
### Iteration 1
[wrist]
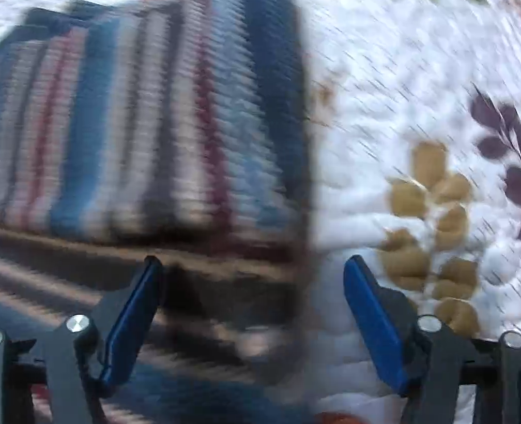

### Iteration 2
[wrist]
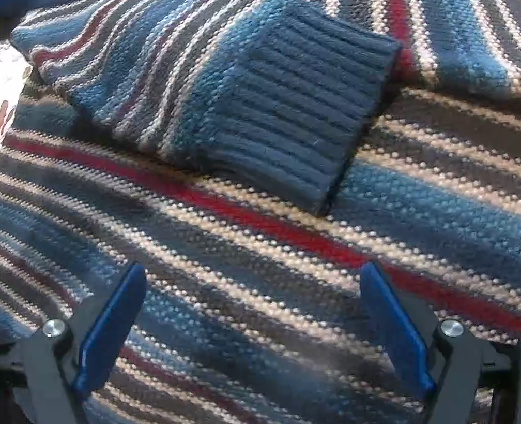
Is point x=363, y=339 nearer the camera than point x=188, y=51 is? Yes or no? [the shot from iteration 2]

Yes.

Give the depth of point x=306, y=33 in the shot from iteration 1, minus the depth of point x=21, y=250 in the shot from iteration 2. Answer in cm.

-4.8 centimetres.

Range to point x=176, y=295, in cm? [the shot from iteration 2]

16.0 centimetres.

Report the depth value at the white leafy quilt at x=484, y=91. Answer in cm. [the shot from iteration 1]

14.2 centimetres.

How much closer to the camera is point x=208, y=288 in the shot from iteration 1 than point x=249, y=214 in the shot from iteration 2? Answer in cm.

3.1 centimetres.

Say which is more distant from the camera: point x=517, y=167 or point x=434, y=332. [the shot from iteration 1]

Point x=517, y=167.

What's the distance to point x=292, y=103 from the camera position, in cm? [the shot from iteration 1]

14.1 centimetres.

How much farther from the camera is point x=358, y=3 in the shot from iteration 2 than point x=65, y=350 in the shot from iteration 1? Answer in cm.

8.3 centimetres.

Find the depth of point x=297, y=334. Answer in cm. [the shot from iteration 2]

13.7 centimetres.

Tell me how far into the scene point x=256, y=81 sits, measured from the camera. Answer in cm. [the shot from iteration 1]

14.3 centimetres.

